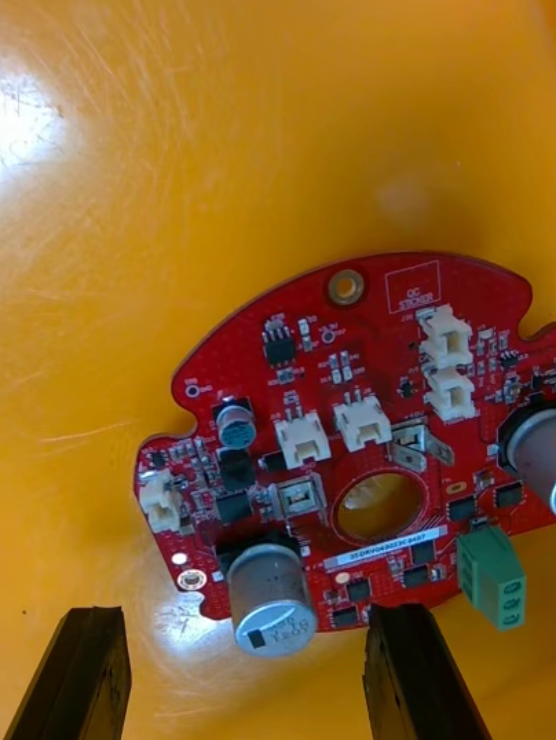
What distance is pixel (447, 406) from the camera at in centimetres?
9.6
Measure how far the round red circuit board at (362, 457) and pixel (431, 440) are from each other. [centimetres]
1.3
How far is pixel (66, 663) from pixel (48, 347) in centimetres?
5.5
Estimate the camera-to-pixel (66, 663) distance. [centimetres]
8.6
